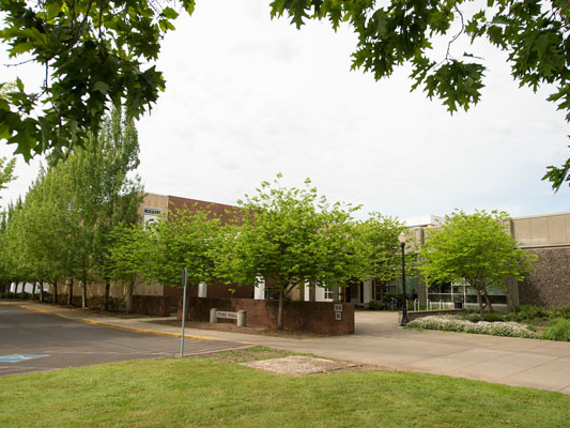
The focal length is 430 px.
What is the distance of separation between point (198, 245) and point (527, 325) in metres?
15.8

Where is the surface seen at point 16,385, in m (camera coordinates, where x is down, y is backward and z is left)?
(3.17, -7.96, 4.96)

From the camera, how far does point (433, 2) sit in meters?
4.47

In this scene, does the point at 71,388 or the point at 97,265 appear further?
the point at 97,265

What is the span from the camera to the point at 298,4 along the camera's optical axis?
3431mm

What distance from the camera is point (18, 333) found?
18012 millimetres

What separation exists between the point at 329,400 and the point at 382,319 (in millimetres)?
19508

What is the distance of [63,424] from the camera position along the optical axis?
5592 millimetres

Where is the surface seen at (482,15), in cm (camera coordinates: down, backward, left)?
(-211, -463, -210)

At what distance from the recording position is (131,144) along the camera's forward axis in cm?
2982

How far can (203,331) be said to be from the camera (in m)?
19.1

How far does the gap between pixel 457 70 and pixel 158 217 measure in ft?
74.0

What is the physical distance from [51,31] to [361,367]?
30.5ft

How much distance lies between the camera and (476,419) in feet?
19.4

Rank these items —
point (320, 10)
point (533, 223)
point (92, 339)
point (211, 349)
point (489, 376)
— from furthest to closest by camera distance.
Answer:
point (533, 223) > point (92, 339) > point (211, 349) > point (489, 376) > point (320, 10)

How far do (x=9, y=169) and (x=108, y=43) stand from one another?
22790 millimetres

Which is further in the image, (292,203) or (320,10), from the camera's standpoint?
(292,203)

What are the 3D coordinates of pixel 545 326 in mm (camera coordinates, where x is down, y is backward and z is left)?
(5097, -19681, -11780)

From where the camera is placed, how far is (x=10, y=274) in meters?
48.9

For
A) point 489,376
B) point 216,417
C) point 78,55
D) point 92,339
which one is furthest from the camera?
point 92,339

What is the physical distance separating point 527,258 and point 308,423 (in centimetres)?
2293

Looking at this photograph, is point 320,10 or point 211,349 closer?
point 320,10

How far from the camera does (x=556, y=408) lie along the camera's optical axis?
6649 mm
